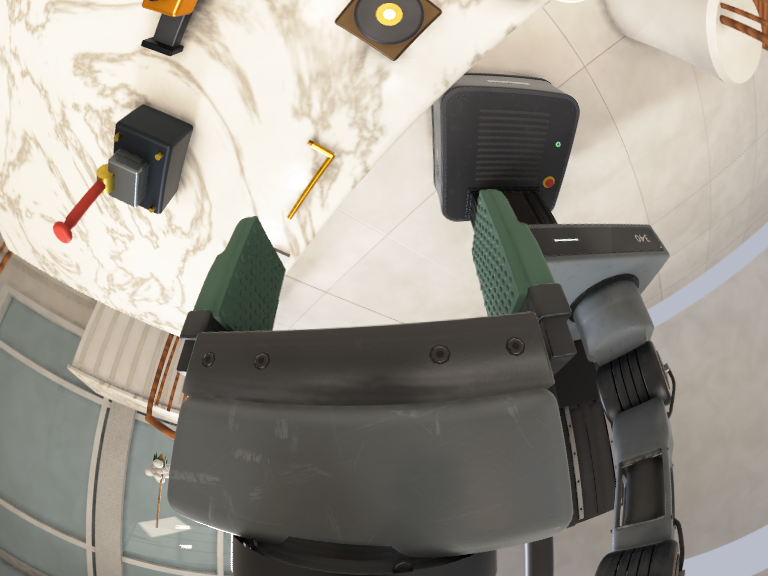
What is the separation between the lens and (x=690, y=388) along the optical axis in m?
1.85

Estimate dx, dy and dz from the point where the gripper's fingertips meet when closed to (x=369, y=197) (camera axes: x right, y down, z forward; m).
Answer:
(-0.057, -0.374, 1.116)

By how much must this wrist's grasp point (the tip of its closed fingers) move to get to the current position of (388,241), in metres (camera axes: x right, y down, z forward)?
(0.029, -0.211, 1.338)

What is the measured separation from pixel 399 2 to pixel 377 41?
1.67 inches

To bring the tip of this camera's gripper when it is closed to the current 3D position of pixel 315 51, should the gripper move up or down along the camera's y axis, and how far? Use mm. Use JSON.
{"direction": "up", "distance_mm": 212}

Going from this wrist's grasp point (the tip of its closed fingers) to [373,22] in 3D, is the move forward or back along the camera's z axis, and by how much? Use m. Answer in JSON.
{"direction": "forward", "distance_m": 0.046}

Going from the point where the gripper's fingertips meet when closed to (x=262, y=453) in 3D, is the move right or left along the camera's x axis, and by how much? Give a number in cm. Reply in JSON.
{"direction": "left", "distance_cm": 2.0}

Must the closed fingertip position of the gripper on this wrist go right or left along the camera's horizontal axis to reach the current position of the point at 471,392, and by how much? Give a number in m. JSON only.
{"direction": "right", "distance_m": 0.025}

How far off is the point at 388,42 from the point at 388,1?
4.0cm

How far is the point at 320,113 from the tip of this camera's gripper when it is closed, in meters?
0.23

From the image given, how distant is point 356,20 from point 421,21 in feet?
0.18

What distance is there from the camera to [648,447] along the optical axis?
0.22 meters

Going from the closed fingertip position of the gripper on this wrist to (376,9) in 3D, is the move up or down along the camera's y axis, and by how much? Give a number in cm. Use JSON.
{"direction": "up", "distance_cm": 20.7}

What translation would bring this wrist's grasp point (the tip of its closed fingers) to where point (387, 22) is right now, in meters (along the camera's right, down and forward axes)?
(0.009, -0.198, 0.045)

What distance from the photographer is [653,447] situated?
21.1 centimetres

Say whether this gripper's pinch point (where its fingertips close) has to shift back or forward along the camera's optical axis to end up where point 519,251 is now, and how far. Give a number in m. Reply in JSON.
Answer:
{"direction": "back", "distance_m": 0.043}

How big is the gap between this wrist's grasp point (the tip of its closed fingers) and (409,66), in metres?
0.23

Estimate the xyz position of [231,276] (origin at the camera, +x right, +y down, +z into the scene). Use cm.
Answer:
(-5.6, -0.4, 9.7)

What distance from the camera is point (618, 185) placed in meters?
1.10

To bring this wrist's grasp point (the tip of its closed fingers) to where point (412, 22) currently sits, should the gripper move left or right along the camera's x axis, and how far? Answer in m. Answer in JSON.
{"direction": "right", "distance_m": 0.031}
